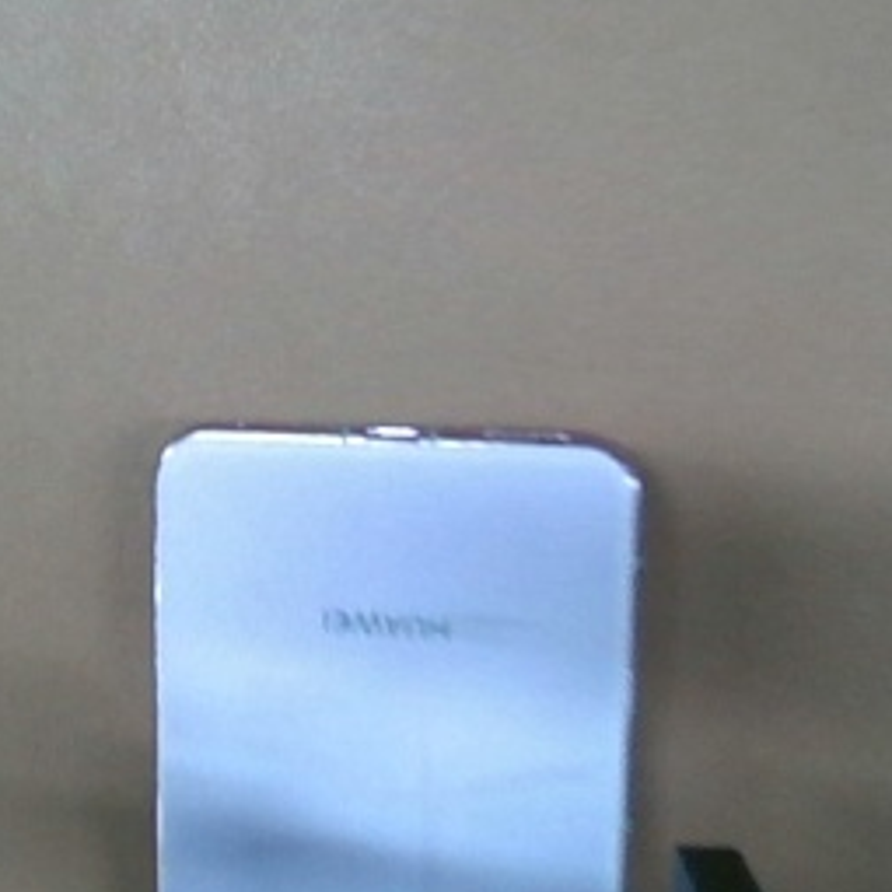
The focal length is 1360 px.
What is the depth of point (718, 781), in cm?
21.9
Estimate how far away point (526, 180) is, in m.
0.214
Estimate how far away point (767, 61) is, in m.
0.209
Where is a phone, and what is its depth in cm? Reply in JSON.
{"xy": [393, 606], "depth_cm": 20.6}
